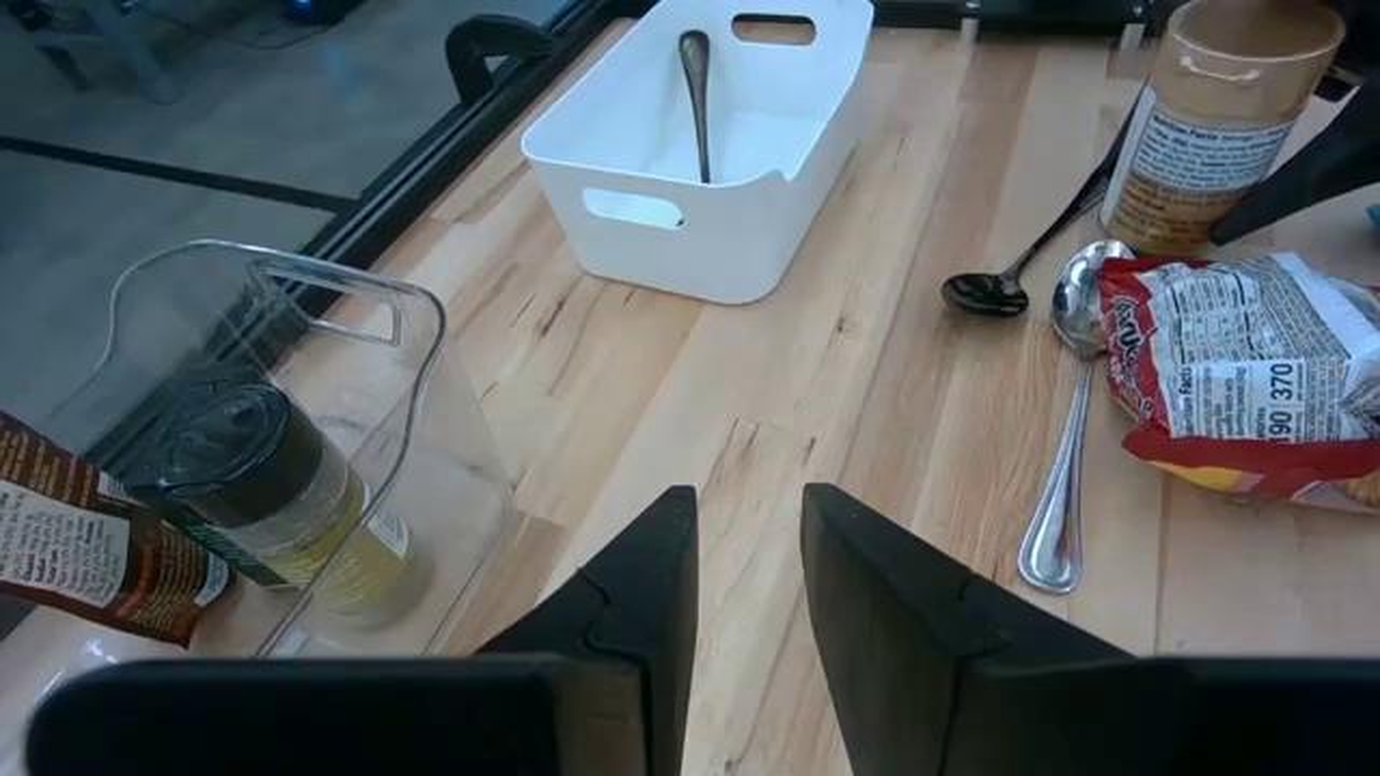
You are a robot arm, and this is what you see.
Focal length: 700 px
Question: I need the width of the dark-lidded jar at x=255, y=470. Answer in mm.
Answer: 43 mm

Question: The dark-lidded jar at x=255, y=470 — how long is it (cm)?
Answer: 9.9 cm

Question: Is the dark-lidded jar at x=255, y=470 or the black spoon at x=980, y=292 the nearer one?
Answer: The dark-lidded jar

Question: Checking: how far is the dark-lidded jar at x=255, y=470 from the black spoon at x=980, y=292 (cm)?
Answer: 30.8 cm

